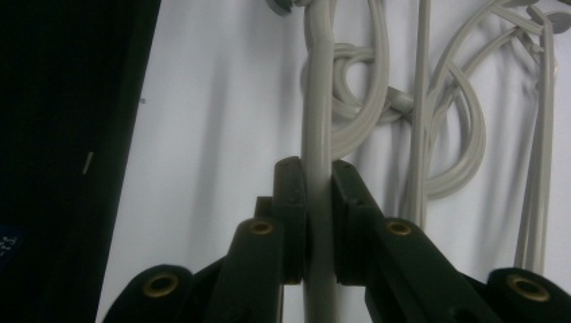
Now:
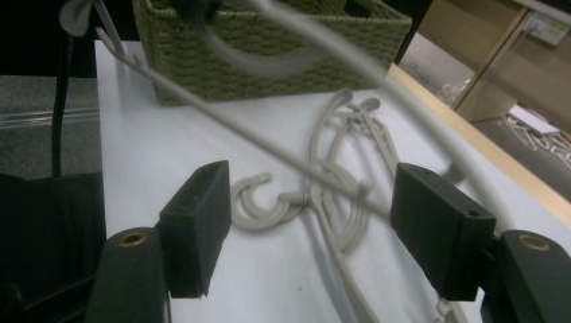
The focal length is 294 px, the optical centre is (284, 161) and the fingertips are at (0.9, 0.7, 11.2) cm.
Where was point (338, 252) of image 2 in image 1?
[421, 194]
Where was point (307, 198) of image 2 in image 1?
[412, 108]
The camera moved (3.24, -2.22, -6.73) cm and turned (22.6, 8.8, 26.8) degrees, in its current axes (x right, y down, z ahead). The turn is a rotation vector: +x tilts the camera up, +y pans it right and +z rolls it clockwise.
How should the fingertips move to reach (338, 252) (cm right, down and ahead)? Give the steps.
In image 1: (421, 194)
Lens distortion: small
With the camera's turn undone = (421, 194) rotated by (-22.6, -8.8, -26.8) degrees = (406, 252)
Parallax in x = 406 − 338 = 68 px
Pixels from centre = 406 − 284 = 122 px
Depth = (focal length × move right − pixels from centre × move ahead) ÷ parallax = (294 × 3.24 − 122 × (-6.73)) ÷ 68 = (952.56 − (-821.06)) ÷ 68 = 1773.62 ÷ 68 = 26.1 cm
Right of the camera = (x − centre x) × depth ÷ focal length = (338 − 284) × 26.1 ÷ 294 = 4.8 cm
Down from the camera = (y − centre y) × depth ÷ focal length = (252 − 161) × 26.1 ÷ 294 = 8.1 cm
From the fingertips = (right, down, depth) − fingertips = (4.8, 8.1, 26.1) − (0.9, 0.7, 11.2) = (3.9, 7.4, 14.9) cm
Between the fingers? no
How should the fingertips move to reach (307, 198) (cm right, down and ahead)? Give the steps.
In image 1: (412, 108)
Lens distortion: small
With the camera's turn undone = (412, 108) rotated by (-22.6, -8.8, -26.8) degrees = (351, 182)
Parallax in x = 351 − 307 = 44 px
Pixels from centre = 351 − 284 = 67 px
Depth = (focal length × move right − pixels from centre × move ahead) ÷ parallax = (294 × 3.24 − 67 × (-6.73)) ÷ 44 = (952.56 − (-450.91)) ÷ 44 = 1403.47 ÷ 44 = 31.9 cm
Right of the camera = (x − centre x) × depth ÷ focal length = (307 − 284) × 31.9 ÷ 294 = 2.5 cm
Down from the camera = (y − centre y) × depth ÷ focal length = (198 − 161) × 31.9 ÷ 294 = 4.0 cm
From the fingertips = (right, down, depth) − fingertips = (2.5, 4.0, 31.9) − (0.9, 0.7, 11.2) = (1.6, 3.3, 20.7) cm
Between the fingers? no
